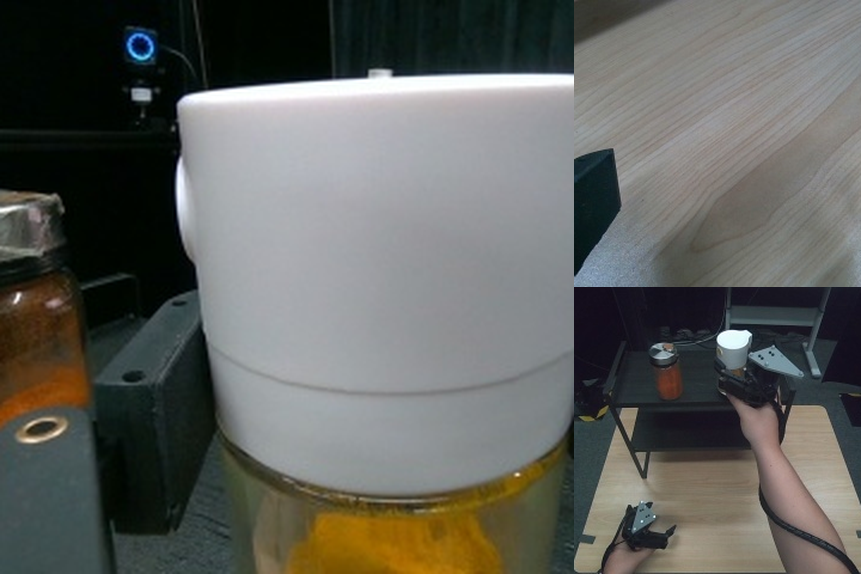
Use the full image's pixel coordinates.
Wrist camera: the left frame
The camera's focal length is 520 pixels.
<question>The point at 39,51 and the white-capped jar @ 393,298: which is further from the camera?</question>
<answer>The point at 39,51</answer>
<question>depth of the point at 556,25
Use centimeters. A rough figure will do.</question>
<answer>229 cm</answer>
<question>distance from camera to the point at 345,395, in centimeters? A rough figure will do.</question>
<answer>6 cm</answer>
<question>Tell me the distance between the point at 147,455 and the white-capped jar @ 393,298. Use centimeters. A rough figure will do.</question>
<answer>4 cm</answer>
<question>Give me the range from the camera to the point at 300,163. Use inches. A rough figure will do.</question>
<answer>2 in</answer>
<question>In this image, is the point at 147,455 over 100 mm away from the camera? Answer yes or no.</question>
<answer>No</answer>
